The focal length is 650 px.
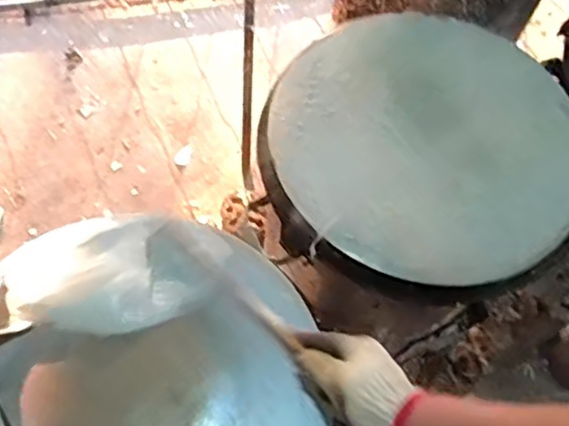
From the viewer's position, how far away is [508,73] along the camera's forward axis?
82.9cm

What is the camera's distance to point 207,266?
0.676 meters

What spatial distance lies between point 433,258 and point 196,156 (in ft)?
3.645

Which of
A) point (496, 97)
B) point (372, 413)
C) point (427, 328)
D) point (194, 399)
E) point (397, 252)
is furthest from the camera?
point (427, 328)

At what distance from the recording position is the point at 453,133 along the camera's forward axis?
0.788 meters

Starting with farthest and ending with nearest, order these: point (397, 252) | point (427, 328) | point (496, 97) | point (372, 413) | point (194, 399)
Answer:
point (427, 328) → point (496, 97) → point (397, 252) → point (194, 399) → point (372, 413)

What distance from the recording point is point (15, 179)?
5.554 ft

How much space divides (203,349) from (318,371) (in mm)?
132

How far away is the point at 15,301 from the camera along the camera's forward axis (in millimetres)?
656

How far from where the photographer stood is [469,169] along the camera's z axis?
77.8 centimetres

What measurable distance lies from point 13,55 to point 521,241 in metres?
1.582

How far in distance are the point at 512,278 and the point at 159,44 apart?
1.450 meters

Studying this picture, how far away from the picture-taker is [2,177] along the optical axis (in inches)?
66.72

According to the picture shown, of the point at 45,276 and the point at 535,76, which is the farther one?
the point at 535,76

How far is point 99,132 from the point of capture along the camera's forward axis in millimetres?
1765

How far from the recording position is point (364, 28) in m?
0.860

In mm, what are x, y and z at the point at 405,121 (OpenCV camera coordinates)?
(148, -111, 786)

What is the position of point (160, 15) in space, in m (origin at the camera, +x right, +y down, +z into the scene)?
(-0.368, -0.590, 1.941)

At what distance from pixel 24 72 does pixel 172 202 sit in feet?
1.944

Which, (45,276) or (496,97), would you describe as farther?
(496,97)

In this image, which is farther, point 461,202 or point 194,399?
point 461,202

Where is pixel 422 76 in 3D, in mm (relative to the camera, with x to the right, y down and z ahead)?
(171, -169, 798)

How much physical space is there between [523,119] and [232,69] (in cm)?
115.7
